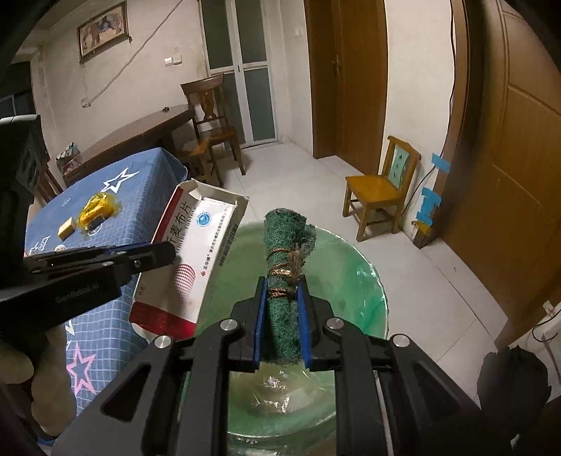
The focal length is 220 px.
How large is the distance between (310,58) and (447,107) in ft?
4.13

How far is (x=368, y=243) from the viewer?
114.3 cm

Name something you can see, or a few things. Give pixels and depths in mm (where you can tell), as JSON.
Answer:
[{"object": "bin", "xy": [351, 266], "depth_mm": 222}, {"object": "tan block", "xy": [66, 227]}]

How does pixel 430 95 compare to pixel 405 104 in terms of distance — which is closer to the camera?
pixel 430 95

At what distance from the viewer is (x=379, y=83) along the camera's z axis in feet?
3.49

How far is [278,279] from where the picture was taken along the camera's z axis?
11.0 cm

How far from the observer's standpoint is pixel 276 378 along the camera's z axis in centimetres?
19.8

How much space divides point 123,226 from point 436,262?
1333 millimetres

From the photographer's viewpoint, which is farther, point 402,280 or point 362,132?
point 362,132

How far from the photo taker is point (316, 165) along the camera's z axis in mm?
1866

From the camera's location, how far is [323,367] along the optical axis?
66mm

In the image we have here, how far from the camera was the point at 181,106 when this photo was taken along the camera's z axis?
143.5 centimetres

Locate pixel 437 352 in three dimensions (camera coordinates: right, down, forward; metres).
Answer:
(0.666, 0.520, 0.646)

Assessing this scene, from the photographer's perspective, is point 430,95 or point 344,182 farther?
point 344,182

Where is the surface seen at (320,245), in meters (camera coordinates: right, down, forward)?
(0.043, 0.015, 0.250)

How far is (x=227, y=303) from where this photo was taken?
0.896 feet

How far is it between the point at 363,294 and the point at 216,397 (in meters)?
0.19

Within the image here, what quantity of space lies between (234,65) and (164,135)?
4.443ft
